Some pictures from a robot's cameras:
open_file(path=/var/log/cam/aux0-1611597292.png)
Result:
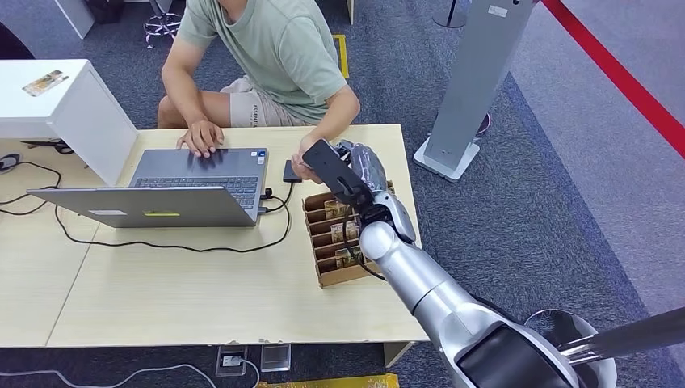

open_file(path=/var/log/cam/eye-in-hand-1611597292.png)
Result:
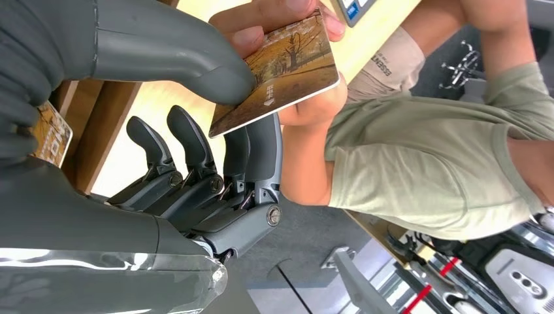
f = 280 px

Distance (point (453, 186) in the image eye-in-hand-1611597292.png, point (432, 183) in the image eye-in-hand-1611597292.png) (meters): 0.033
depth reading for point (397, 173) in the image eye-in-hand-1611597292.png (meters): 0.487
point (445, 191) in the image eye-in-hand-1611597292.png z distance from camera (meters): 0.480
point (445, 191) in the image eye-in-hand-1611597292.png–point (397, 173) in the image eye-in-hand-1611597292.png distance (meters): 0.088
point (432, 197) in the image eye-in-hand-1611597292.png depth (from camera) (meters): 0.483
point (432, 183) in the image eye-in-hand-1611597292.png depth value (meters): 0.483
